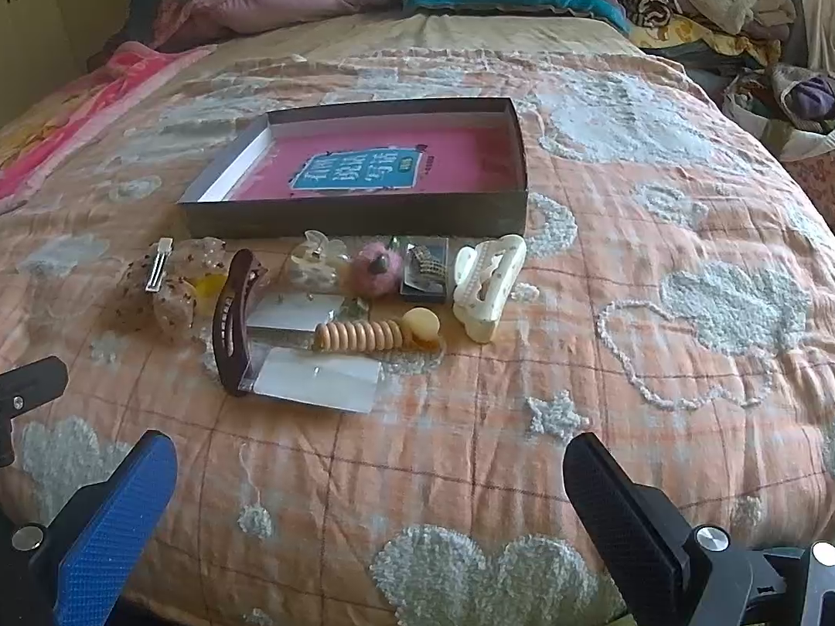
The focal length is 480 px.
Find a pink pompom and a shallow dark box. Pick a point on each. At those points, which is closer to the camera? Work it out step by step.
Pink pompom: at (376, 267), depth ≈ 31.4 cm
Shallow dark box: at (274, 141), depth ≈ 56.3 cm
Comparison: 31.4 < 56.3
Closer: pink pompom
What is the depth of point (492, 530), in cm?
21.6
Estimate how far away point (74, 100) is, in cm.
108.5
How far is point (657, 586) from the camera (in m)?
0.06
